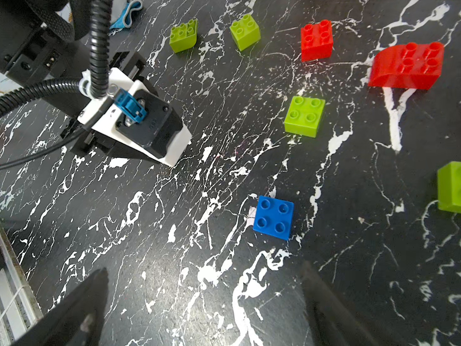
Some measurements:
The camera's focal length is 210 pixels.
Question: If a sensor reports each object's distance from the lens in meters, which reading would be higher, the lime green square brick seen at <244, 28> or the blue brick seen at <274, 210>?
Answer: the lime green square brick

Question: When rendering a z-buffer whose values increase with distance from the camera, which has the smaller value, the blue brick seen at <274, 210> or the lime green square brick seen at <244, 28>?
Answer: the blue brick

